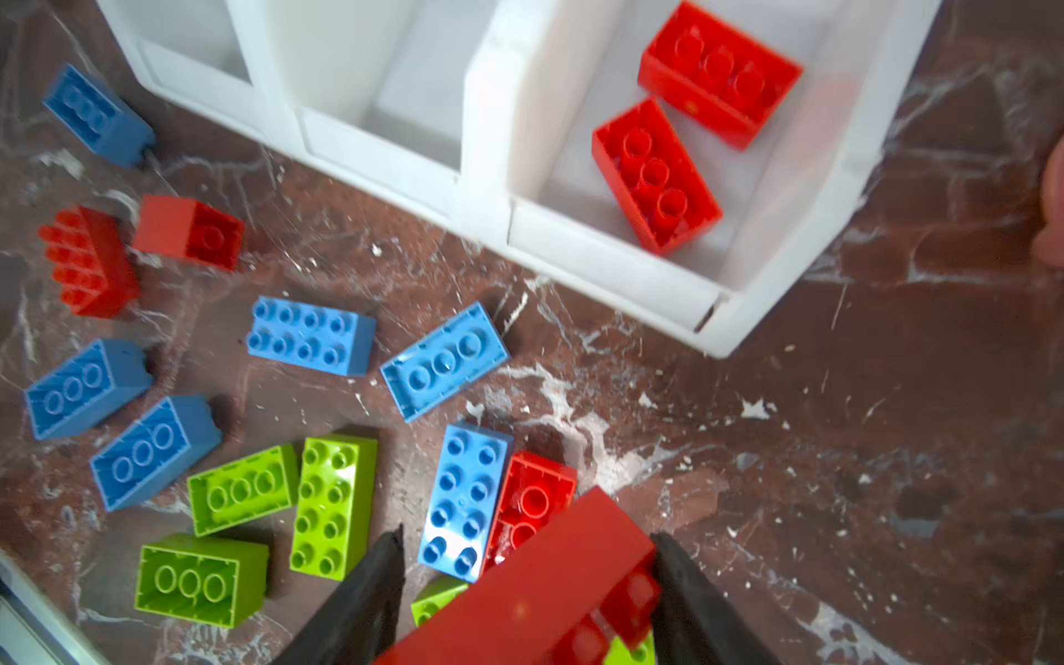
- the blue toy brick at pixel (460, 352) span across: 3.2 centimeters.
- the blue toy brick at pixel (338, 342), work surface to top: 2.4 centimeters.
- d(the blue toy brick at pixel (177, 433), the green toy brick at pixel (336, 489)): 10.8 centimeters.
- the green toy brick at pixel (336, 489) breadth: 3.7 centimeters.
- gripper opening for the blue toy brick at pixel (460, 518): 3.2 centimeters.
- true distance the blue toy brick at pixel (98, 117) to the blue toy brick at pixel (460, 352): 29.1 centimeters.
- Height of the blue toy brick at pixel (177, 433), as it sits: 2.4 centimeters.
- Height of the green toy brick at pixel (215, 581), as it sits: 2.4 centimeters.
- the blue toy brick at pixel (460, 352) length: 6.5 centimeters.
